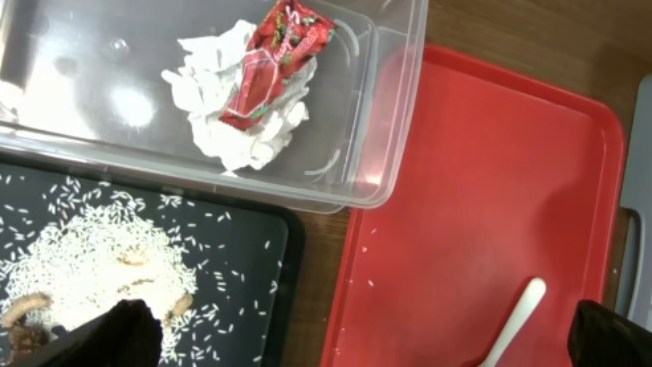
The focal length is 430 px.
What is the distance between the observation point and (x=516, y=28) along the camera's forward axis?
44.2cm

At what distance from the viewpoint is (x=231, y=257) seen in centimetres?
37.7

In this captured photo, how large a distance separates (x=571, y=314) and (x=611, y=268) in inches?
2.91

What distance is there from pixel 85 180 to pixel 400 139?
24.9 cm

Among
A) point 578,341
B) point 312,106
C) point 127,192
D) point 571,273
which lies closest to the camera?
point 578,341

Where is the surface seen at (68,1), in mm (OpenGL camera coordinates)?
(-203, 144, -353)

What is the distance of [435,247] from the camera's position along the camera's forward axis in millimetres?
417

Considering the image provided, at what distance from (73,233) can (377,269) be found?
0.253 m

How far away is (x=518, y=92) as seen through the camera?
438 mm

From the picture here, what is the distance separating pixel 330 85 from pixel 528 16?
0.241 m

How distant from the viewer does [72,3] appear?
35.4 centimetres

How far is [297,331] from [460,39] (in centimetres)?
32.7

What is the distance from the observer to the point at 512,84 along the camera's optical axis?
432 mm

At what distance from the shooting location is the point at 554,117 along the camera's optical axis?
0.448 m

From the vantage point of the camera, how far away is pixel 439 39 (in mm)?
423

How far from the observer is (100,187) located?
35.7cm

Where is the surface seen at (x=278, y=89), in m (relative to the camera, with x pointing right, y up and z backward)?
(-0.037, 0.075, -0.344)

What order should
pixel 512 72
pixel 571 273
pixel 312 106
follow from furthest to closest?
pixel 571 273 > pixel 512 72 > pixel 312 106

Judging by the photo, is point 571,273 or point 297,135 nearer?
point 297,135

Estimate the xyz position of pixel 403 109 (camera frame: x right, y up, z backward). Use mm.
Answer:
(57, 55, -312)

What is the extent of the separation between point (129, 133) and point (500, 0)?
15.17 inches

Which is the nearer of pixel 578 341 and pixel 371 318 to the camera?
pixel 578 341

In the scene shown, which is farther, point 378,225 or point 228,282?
point 378,225
